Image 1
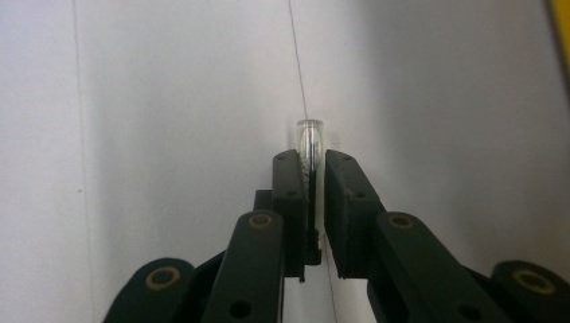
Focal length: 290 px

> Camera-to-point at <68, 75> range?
About 4.8 inches.
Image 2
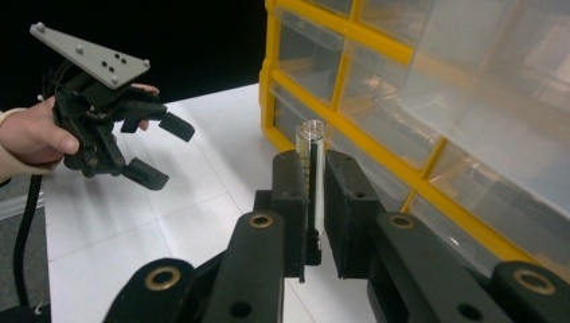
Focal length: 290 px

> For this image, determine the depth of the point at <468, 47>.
Its depth is about 4.8 inches.
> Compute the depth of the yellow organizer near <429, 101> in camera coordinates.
Somewhere near 5.6 inches.
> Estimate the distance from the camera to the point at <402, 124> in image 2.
Somewhere near 10.3 inches.
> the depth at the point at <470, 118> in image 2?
Looks like 5.2 inches.
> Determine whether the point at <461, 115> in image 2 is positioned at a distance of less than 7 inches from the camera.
yes
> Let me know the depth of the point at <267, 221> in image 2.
It's about 2.8 inches away.
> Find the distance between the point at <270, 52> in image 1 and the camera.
It's roughly 4.9 inches from the lens.
